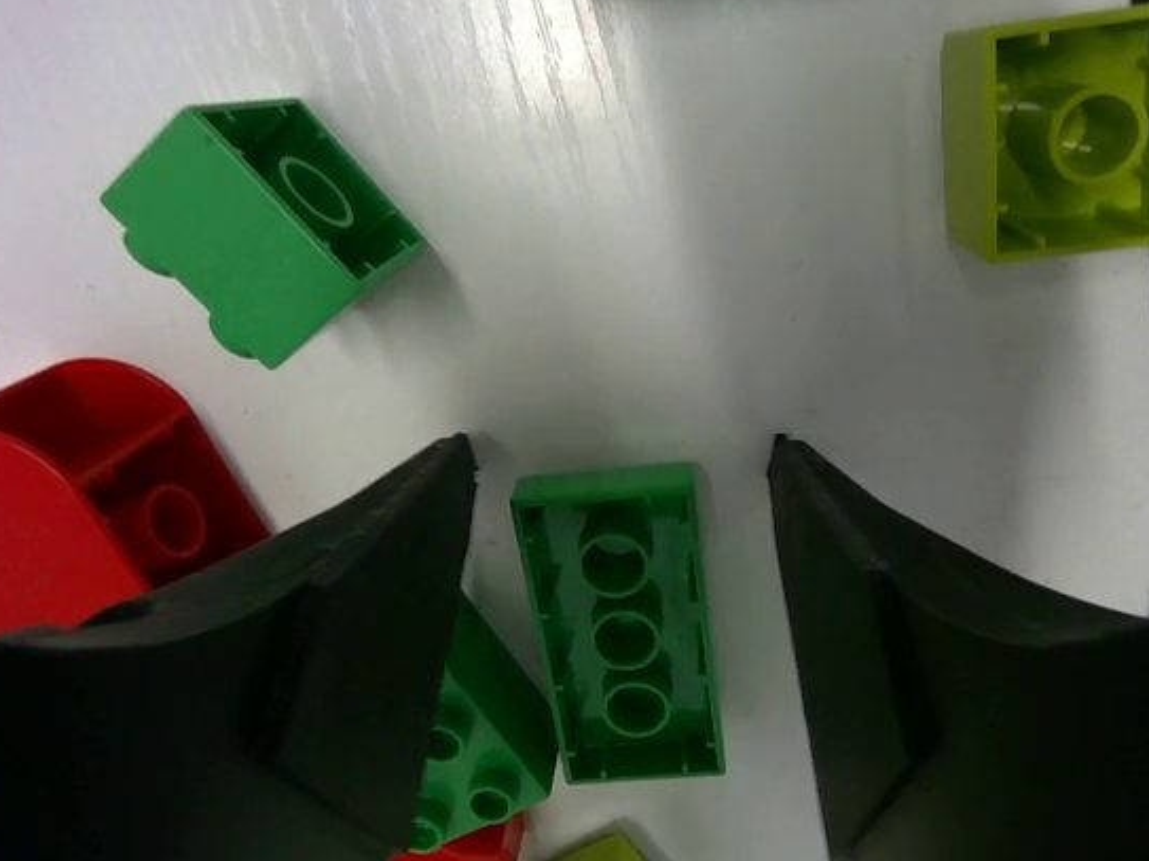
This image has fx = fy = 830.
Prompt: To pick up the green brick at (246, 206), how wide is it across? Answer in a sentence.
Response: I'd put it at 1.2 inches.

